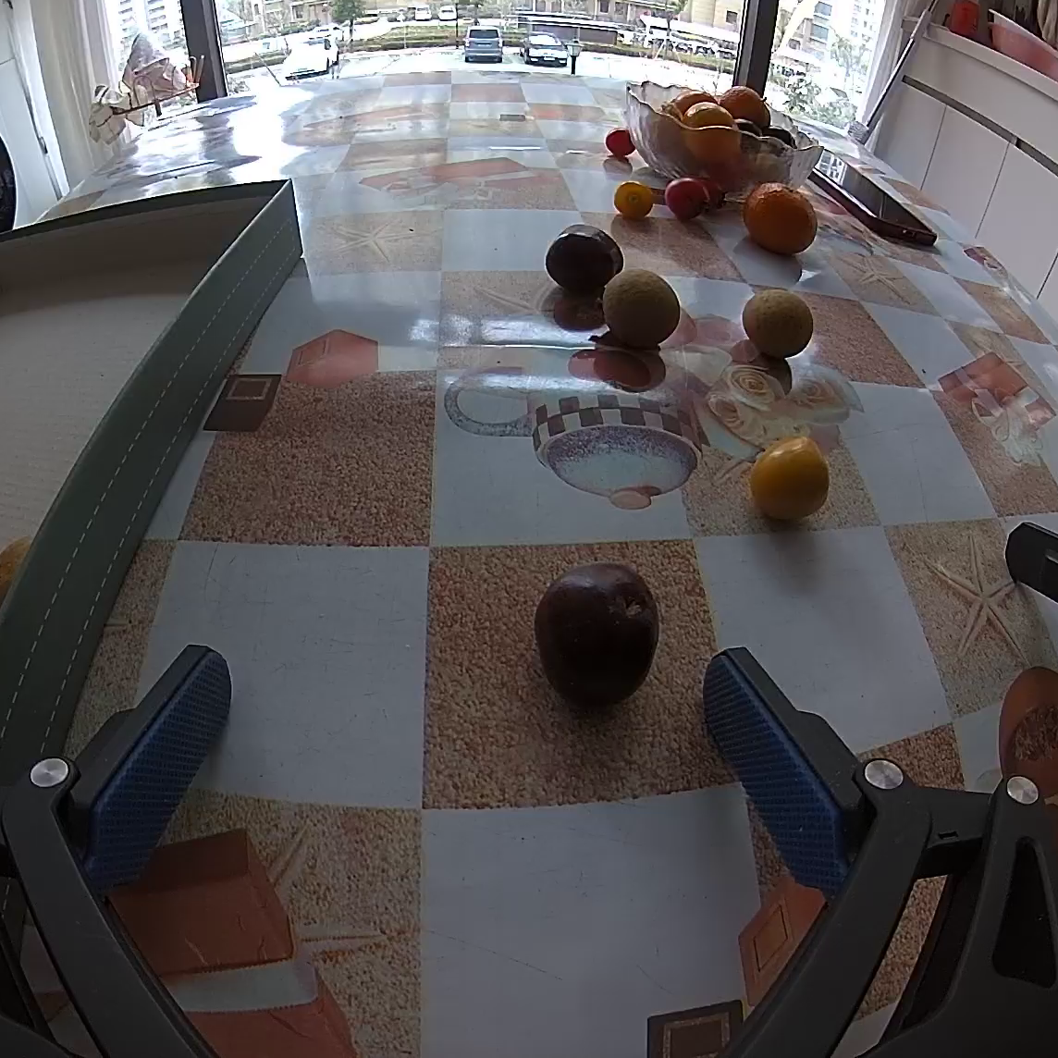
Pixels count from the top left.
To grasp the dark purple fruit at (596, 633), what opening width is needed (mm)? 24 mm
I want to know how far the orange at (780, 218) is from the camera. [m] 0.22 m
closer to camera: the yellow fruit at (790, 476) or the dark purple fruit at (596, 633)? the dark purple fruit
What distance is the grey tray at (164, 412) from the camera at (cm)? 14 cm
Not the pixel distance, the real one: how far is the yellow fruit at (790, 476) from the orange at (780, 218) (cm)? 17 cm
